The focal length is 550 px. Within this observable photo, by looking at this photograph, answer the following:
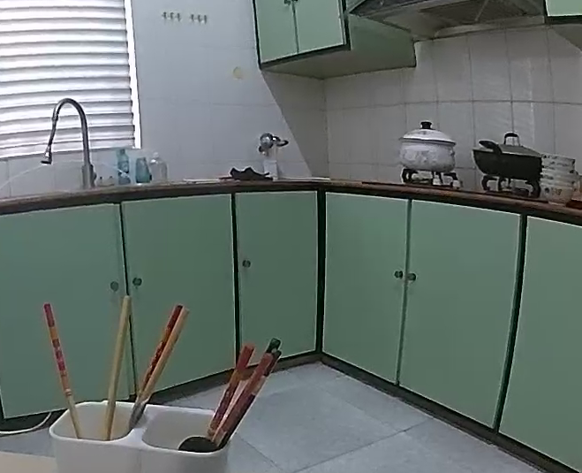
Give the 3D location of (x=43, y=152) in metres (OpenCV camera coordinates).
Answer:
(-0.997, -0.391, 2.099)

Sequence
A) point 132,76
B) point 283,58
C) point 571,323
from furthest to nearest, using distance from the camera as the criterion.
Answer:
point 283,58 → point 132,76 → point 571,323

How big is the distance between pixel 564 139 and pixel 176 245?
156.7 centimetres

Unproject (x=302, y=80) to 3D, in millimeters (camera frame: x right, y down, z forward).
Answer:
(99, -861, 2921)

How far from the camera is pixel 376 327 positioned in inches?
82.90

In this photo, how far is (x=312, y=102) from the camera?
2970 millimetres

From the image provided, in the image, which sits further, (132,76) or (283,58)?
(283,58)

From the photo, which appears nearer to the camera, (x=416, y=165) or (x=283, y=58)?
(x=416, y=165)

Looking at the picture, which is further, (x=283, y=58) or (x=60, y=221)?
(x=283, y=58)

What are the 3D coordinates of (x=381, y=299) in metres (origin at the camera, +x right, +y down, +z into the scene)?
(0.350, 0.227, 2.079)

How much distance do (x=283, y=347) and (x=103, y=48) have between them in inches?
60.47

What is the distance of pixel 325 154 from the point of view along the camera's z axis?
304.5 cm

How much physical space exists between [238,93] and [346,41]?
685 mm

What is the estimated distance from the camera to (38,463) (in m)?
0.54

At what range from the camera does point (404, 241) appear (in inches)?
77.46

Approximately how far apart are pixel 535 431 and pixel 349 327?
0.92m

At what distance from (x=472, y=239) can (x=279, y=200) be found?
794mm

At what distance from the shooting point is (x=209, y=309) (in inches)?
78.77

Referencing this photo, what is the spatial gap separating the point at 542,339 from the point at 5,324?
1.68m

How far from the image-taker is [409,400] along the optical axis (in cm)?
199.3

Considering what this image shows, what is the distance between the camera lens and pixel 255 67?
2.73 metres

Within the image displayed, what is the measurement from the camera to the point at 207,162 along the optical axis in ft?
8.50

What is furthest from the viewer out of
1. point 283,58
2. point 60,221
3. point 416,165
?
point 283,58
